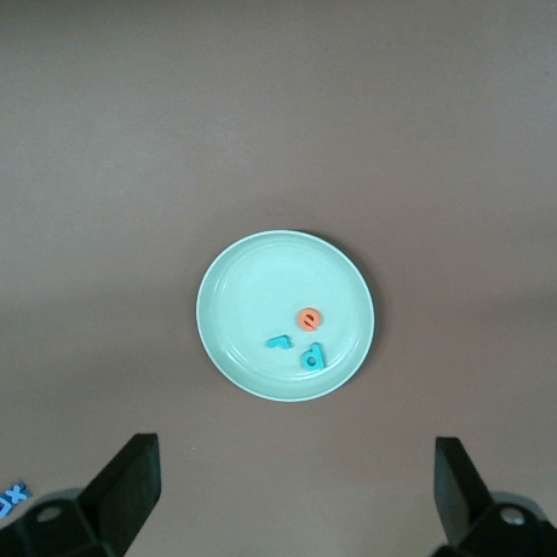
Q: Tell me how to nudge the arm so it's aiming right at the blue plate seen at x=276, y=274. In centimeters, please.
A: left 4.8cm / up 2.0cm
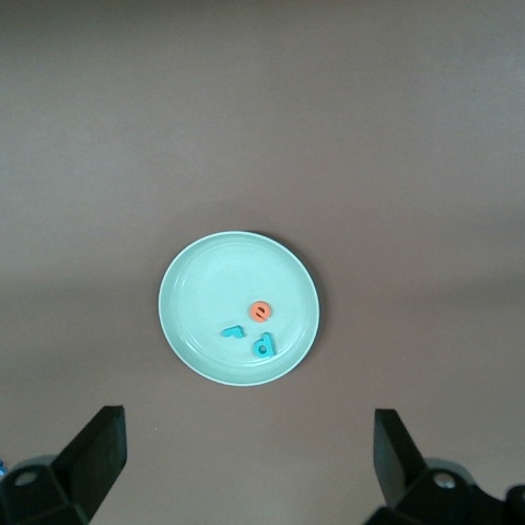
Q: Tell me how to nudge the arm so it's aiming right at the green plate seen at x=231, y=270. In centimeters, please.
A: left 4.8cm / up 0.9cm
